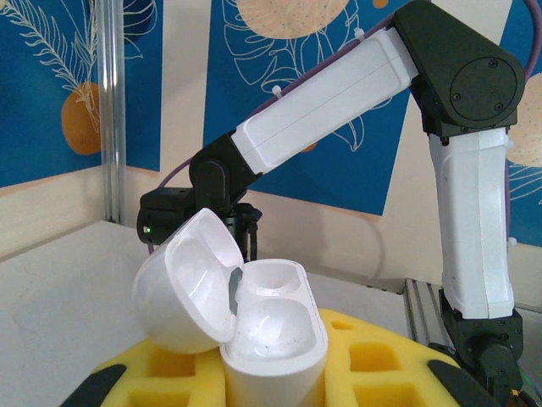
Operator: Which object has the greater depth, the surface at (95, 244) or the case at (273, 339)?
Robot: The surface at (95, 244) is the more distant one.
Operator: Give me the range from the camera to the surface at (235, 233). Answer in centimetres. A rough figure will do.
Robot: The depth is 37 cm.
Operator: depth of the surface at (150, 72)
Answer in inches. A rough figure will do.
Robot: Close to 30 in.
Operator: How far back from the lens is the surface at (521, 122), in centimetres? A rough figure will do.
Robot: 58 cm.
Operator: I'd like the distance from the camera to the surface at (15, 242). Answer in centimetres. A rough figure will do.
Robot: Looks like 63 cm.
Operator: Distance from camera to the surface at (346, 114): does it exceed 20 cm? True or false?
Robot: True
